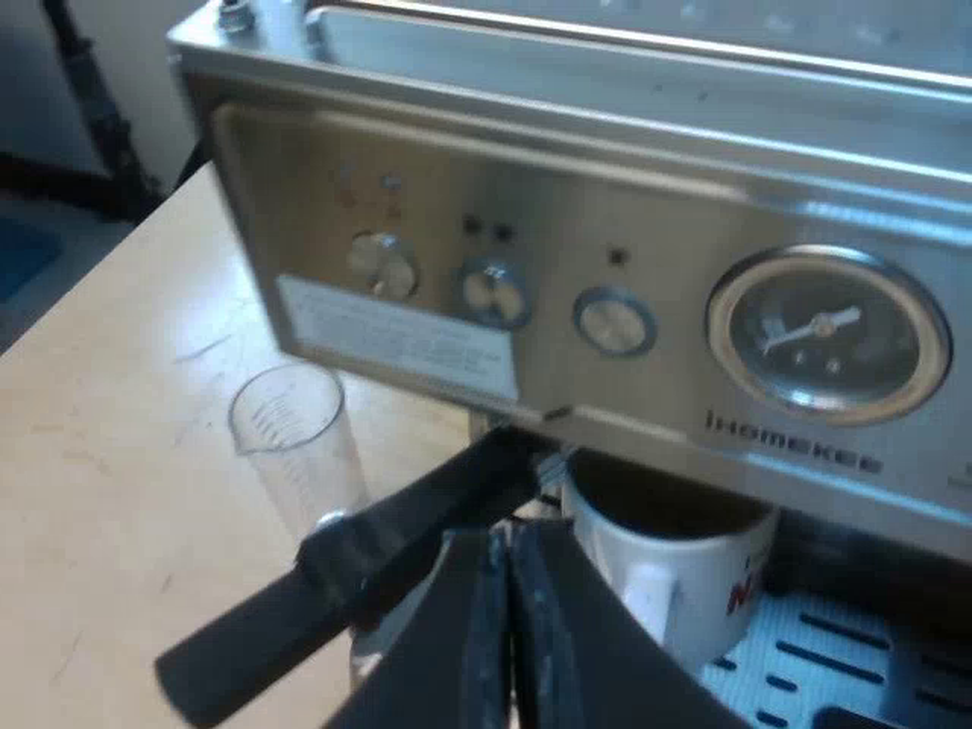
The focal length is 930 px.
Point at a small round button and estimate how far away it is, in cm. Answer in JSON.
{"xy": [612, 319], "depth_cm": 20.7}
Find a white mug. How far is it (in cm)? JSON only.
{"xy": [676, 545], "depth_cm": 30.9}
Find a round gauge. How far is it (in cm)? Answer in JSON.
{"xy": [822, 330], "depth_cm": 18.9}
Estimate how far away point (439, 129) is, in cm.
19.0
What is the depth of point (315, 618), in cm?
25.3
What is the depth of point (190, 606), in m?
0.481
